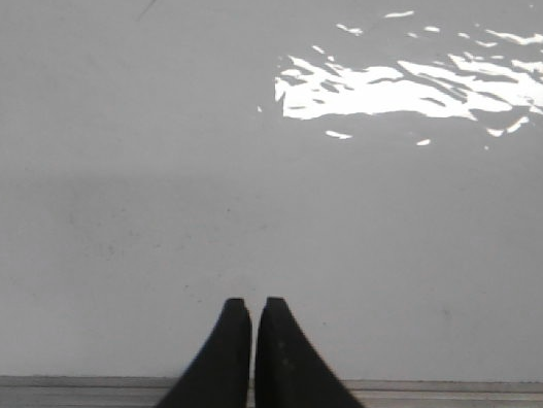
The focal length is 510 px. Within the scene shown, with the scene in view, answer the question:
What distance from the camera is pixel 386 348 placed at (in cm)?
17.3

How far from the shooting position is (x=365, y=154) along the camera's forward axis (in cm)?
18.2

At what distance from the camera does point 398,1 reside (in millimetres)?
191

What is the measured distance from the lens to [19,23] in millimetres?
185

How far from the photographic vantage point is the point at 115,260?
0.17 metres

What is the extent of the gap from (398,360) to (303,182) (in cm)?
6.7

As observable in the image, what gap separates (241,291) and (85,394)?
2.28 inches

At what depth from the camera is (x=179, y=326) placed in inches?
6.84

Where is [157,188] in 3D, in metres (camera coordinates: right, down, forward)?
(-0.040, -0.006, 0.178)

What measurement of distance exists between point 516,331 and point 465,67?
3.68 inches

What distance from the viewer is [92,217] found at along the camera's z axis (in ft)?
0.58

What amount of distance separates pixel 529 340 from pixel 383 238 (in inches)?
2.24

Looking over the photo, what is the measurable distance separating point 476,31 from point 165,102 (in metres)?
0.12

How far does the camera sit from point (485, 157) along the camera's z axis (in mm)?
182

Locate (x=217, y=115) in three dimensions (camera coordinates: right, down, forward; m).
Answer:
(-0.019, -0.032, 0.182)

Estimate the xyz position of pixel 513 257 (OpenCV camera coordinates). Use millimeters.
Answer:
(82, 18, 177)

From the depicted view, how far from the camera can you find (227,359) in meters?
0.09

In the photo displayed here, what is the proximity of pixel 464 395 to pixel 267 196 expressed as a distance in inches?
3.52
